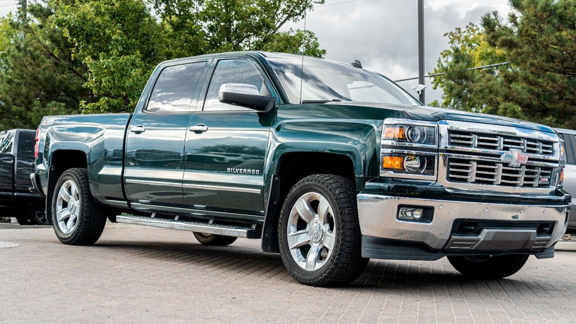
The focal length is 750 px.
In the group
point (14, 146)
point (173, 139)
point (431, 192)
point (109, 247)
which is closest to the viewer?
point (431, 192)

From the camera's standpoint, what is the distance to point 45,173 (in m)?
9.63

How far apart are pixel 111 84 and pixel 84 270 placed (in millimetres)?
14136

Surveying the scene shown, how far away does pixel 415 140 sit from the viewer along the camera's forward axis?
5.66 meters

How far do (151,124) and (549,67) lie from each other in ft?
41.7

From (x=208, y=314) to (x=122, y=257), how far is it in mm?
3367

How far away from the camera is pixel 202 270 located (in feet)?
23.6

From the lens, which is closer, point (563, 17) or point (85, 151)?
point (85, 151)

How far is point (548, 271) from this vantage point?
27.3 feet

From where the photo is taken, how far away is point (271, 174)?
21.3 feet

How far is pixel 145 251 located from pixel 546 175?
4762 millimetres

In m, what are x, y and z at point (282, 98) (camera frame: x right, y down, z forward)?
(-0.05, -0.58, 6.75)

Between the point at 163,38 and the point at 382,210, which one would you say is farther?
the point at 163,38

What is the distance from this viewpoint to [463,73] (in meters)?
22.1

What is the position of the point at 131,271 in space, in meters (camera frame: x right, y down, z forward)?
(-1.44, 1.01, 6.92)

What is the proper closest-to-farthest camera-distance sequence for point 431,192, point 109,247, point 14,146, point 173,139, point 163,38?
1. point 431,192
2. point 173,139
3. point 109,247
4. point 14,146
5. point 163,38

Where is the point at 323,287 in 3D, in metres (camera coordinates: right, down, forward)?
(0.29, 1.04, 6.15)

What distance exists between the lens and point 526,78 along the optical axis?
1846cm

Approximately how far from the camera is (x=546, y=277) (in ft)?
25.4

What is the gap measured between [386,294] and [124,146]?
3.65 meters

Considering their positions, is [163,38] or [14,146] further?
[163,38]

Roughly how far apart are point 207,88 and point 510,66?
15.3 meters

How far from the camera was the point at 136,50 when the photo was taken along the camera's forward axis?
20492mm
